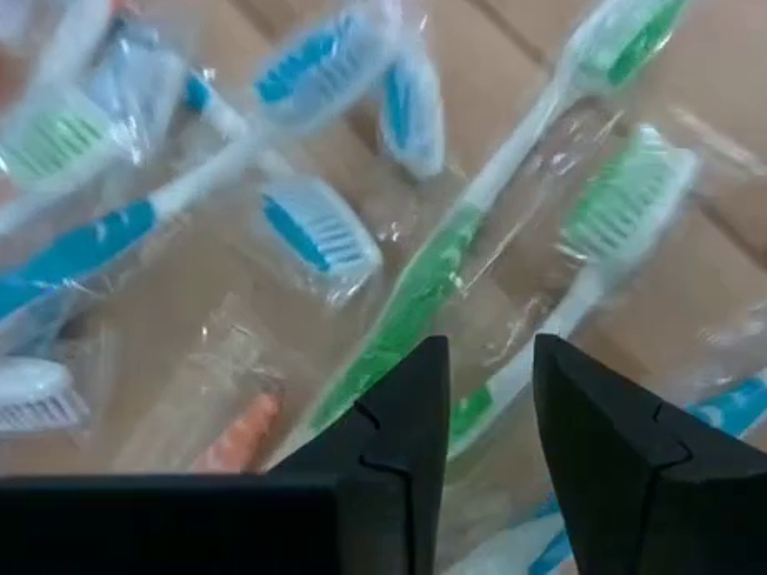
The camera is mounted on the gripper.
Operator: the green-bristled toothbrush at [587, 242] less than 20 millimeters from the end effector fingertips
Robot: nope
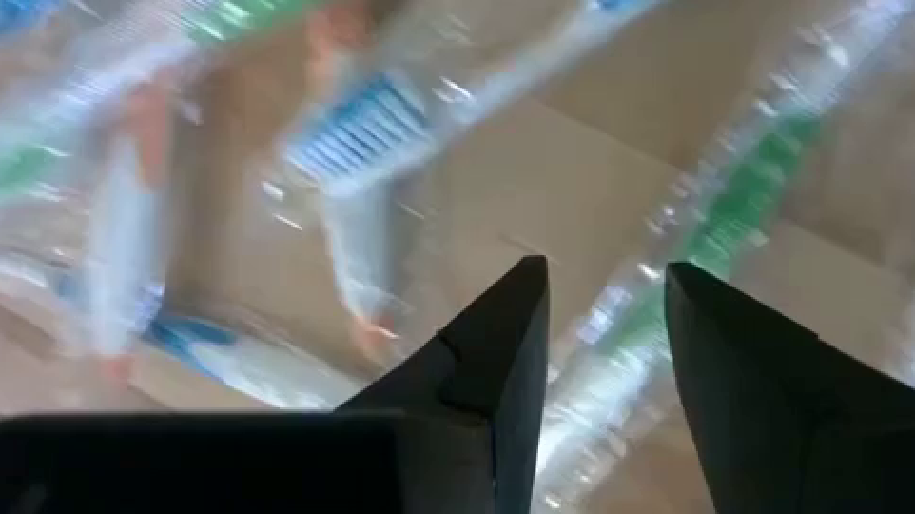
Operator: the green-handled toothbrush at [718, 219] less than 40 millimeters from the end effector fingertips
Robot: yep
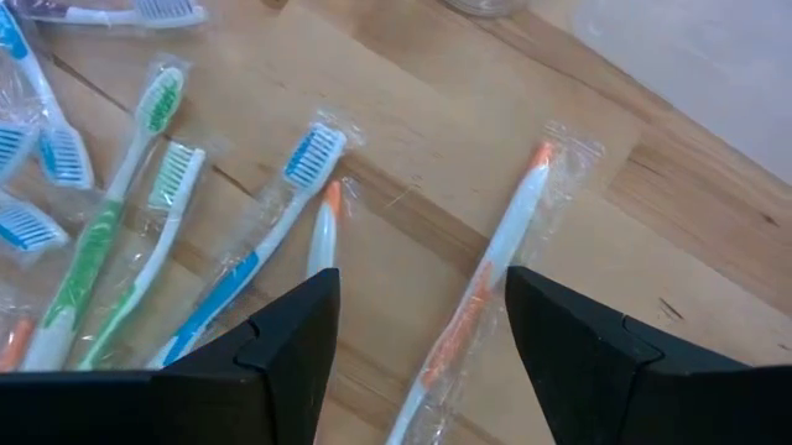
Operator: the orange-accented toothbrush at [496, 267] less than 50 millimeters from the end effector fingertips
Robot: nope
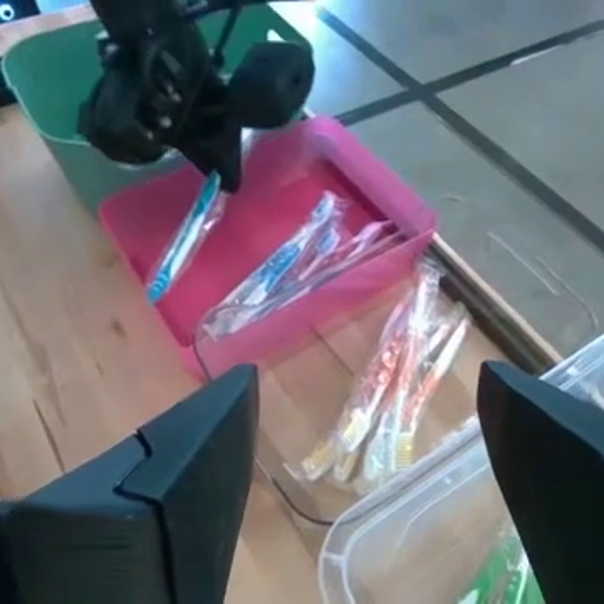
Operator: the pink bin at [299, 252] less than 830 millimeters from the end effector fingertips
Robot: yep
